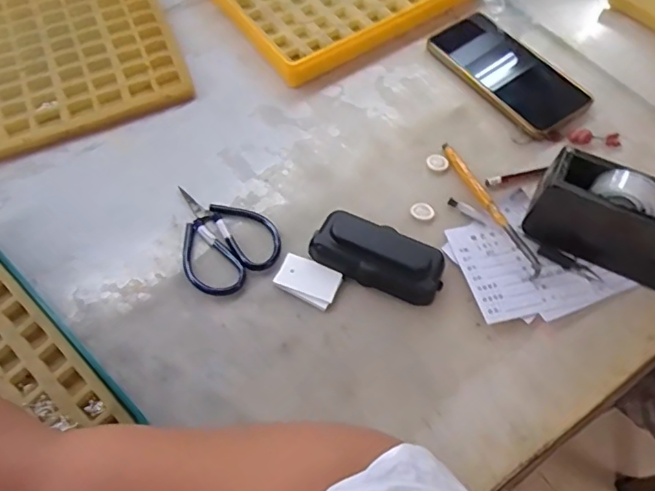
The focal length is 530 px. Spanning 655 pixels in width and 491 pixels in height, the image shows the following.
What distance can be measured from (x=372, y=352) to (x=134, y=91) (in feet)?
1.161

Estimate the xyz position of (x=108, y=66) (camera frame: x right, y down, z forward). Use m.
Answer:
(-0.230, -0.187, 0.549)

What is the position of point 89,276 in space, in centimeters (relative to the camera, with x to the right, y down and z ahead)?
(-20.2, 2.6, 44.3)

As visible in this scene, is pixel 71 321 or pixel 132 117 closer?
pixel 71 321

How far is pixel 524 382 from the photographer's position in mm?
405

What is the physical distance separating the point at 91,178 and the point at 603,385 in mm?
470

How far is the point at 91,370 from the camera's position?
392mm

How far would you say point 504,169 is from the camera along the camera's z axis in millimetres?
502

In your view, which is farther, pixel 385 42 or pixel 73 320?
pixel 385 42

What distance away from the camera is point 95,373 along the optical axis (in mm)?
393

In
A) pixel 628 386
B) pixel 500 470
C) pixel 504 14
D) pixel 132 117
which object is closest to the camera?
pixel 500 470

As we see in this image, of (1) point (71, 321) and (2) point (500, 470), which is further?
(1) point (71, 321)

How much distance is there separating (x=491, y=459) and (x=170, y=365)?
9.64 inches

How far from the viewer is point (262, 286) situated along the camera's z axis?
44.3 cm

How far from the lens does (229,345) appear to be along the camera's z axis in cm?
41.8

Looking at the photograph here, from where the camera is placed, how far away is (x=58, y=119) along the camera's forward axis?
519 millimetres

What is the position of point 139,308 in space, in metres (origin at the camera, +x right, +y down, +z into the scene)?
(-0.156, 0.052, 0.436)

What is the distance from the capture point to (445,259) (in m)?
0.443

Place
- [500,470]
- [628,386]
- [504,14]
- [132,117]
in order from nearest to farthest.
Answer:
[500,470]
[628,386]
[132,117]
[504,14]

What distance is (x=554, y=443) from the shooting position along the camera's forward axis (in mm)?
393

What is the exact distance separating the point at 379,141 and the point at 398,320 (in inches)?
7.08

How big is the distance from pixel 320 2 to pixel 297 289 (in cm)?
34.4

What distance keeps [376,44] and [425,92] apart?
8.3 centimetres
